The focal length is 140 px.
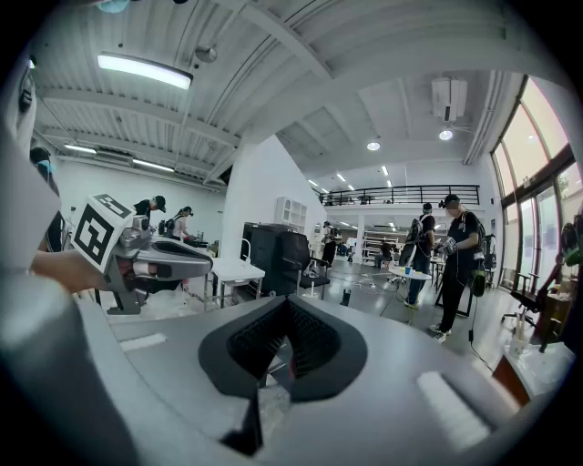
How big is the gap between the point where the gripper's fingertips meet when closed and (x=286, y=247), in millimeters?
1760

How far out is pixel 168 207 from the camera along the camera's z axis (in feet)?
12.438

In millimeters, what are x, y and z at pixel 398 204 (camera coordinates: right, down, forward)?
(4790, -1063, 4977)

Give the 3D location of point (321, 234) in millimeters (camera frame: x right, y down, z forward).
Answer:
(1259, 209, 5119)

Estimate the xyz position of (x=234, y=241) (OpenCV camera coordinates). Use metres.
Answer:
(-0.821, 0.198, 2.040)

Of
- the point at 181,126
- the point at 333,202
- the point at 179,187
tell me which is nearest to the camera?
the point at 181,126

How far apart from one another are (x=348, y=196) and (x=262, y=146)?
5.740m

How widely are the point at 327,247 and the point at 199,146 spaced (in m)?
4.542

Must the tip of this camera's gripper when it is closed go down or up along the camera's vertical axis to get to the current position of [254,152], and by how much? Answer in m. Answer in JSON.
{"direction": "up", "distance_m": 1.371}

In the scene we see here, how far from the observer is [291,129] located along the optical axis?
19.028 feet

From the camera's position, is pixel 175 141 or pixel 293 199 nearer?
pixel 175 141

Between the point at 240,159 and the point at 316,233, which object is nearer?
the point at 240,159

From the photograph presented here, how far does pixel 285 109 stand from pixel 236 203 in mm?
1490

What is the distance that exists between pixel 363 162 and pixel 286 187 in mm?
5052

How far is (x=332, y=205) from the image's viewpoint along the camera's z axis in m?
7.553

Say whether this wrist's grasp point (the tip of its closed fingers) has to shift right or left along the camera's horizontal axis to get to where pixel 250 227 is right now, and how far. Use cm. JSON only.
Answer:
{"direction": "left", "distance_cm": 59.0}

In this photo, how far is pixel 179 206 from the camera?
13.364ft

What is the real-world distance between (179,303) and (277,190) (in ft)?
10.570

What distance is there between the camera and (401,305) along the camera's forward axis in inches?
70.13

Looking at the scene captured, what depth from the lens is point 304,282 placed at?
1.457 meters

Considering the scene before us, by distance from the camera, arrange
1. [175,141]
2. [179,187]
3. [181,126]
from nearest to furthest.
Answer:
[181,126]
[175,141]
[179,187]

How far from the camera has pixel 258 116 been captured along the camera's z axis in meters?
1.794

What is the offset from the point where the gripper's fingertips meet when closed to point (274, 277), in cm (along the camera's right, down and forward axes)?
(-17.5, 61.5, 172.8)

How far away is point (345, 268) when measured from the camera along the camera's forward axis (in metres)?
4.481

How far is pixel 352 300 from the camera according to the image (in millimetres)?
2099

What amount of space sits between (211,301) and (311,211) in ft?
12.986
